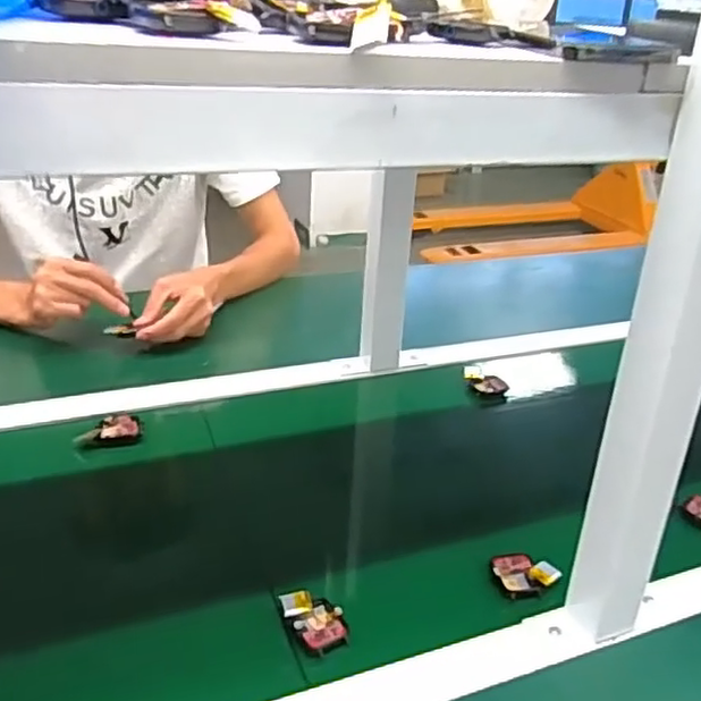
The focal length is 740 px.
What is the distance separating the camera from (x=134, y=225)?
110.3cm

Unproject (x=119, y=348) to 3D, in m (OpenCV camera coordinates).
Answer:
(-0.287, -0.004, 0.943)

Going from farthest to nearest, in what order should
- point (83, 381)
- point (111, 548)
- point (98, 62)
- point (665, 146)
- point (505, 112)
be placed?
point (111, 548) > point (83, 381) > point (665, 146) > point (505, 112) > point (98, 62)

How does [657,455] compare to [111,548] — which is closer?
[657,455]

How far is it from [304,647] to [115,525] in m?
0.596

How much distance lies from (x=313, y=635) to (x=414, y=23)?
0.418 meters

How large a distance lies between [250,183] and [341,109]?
781 mm

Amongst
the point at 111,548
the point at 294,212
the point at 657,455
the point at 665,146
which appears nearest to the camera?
the point at 665,146

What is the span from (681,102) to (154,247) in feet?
2.866

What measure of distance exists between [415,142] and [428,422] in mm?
803

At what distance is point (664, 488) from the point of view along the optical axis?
50.5 centimetres

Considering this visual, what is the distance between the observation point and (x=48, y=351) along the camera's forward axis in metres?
0.943

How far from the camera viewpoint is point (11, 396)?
2.915ft

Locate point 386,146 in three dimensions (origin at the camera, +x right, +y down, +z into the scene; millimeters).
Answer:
(18, -102, 364)

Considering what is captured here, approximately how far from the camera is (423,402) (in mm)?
913

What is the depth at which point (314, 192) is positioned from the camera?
280.3 cm

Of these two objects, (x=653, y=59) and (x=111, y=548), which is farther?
(x=111, y=548)

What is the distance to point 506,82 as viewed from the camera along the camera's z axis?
14.82 inches

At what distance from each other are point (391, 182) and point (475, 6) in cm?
26.3

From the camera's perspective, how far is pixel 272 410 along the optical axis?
41.05 inches

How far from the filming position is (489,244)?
2.875 metres

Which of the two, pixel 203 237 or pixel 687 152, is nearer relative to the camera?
pixel 687 152

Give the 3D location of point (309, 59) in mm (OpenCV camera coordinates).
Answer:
(-19, -133, 335)
